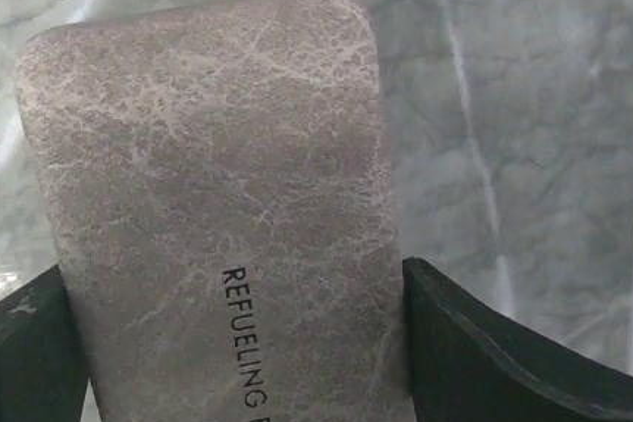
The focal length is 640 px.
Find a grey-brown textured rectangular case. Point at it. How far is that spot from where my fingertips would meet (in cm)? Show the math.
Where the fingertips would meet: pixel (248, 271), depth ≈ 14.9 cm
Grey-brown textured rectangular case: pixel (203, 109), depth ≈ 11.2 cm
Forward = object depth - fingertip depth = 11.2 - 14.9 = -3.7 cm
Right of the fingertips ≈ -0.6 cm
Down from the fingertips ≈ -3.3 cm
Straight-line distance = √(forward² + right² + down²) = √((-3.7)² + (-0.6)² + (-3.3)²) = 5.0 cm
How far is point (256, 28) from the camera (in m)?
0.112
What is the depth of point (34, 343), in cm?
10.6
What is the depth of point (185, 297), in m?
0.120
